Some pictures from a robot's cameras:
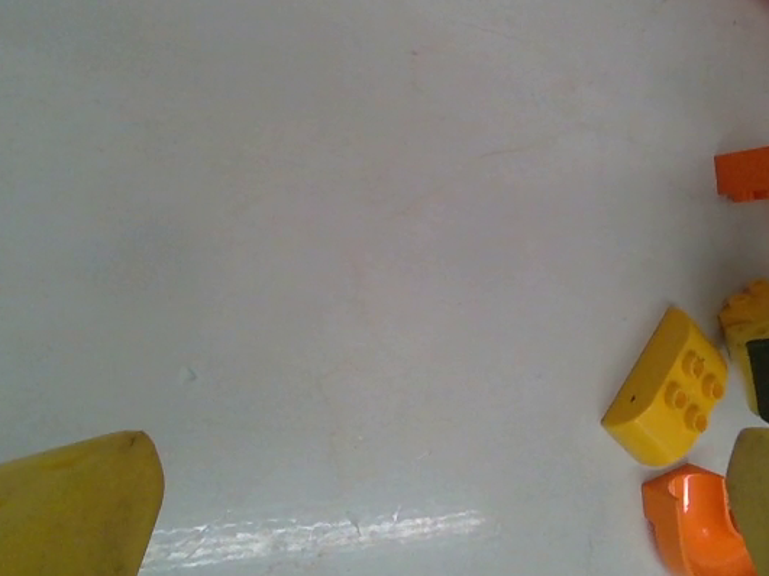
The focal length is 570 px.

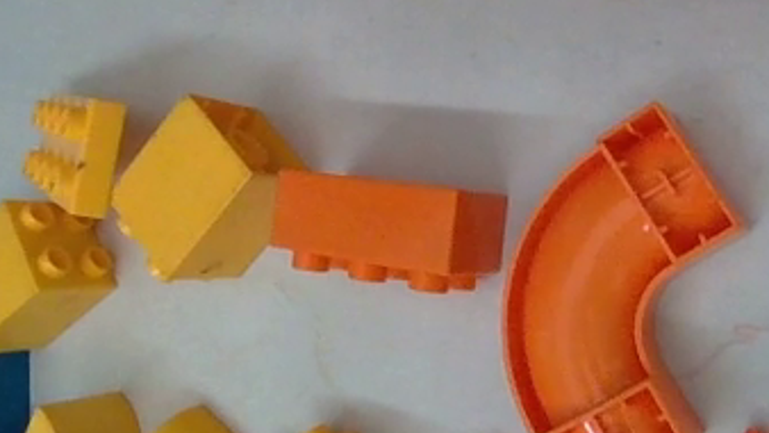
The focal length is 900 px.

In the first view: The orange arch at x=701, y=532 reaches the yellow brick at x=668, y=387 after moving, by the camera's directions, 2.2 cm to the left, 6.7 cm up and 1.7 cm back.
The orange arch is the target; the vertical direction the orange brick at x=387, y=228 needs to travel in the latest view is down.
